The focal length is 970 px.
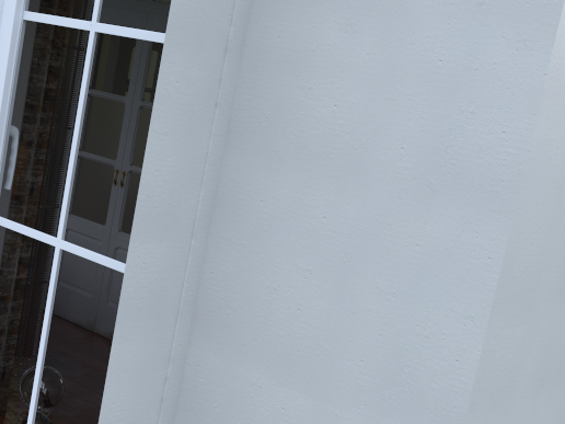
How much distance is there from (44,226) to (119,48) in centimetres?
203

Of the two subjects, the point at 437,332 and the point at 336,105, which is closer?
the point at 437,332

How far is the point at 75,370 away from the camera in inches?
225

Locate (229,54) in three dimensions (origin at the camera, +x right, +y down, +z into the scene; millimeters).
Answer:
(-119, -352, 2169)

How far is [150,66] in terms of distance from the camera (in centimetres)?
627

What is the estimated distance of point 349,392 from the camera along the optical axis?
6.70 feet

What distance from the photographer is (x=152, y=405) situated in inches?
88.3

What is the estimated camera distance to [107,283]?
21.2 feet

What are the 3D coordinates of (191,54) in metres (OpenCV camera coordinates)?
(-0.20, -0.34, 2.07)

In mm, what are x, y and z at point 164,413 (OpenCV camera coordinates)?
(-280, 480, 2288)

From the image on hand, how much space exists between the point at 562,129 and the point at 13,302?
3.44 m

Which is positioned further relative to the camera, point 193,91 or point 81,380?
point 81,380

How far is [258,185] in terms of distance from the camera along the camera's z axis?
218cm

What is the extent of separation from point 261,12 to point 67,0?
2663 millimetres

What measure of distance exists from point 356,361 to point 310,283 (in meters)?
0.19

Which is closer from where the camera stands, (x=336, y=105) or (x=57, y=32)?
(x=336, y=105)

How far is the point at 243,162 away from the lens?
220 centimetres

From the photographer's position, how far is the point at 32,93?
4.54 metres

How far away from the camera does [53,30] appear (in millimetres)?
4557

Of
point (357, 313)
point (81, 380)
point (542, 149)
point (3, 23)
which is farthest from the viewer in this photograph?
point (81, 380)

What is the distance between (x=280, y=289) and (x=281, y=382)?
21 centimetres

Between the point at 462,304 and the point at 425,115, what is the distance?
38cm

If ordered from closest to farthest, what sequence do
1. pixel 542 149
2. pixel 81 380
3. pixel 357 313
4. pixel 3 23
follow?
pixel 542 149
pixel 357 313
pixel 3 23
pixel 81 380
